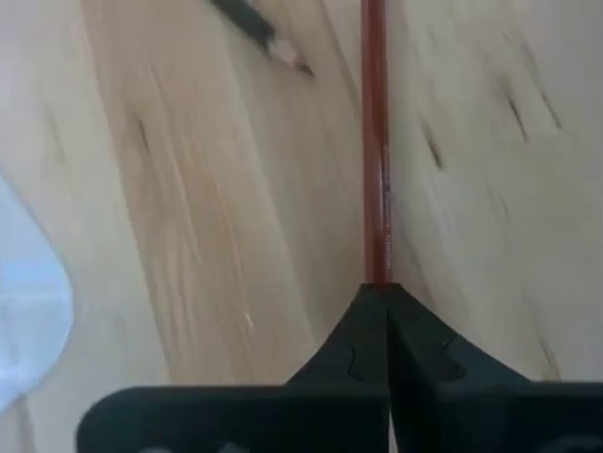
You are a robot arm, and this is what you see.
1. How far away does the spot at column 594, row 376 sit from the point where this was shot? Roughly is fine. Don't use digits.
eighty-six millimetres
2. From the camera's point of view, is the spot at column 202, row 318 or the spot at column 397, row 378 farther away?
the spot at column 202, row 318
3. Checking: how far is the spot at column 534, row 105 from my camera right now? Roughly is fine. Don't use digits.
ninety-three millimetres
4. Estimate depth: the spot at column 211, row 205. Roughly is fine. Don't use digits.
one hundred six millimetres
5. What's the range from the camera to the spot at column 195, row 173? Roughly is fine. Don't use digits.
one hundred seven millimetres
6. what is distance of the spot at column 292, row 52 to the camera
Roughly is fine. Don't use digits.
one hundred two millimetres
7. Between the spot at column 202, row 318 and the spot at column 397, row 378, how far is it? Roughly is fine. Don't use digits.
fifty millimetres
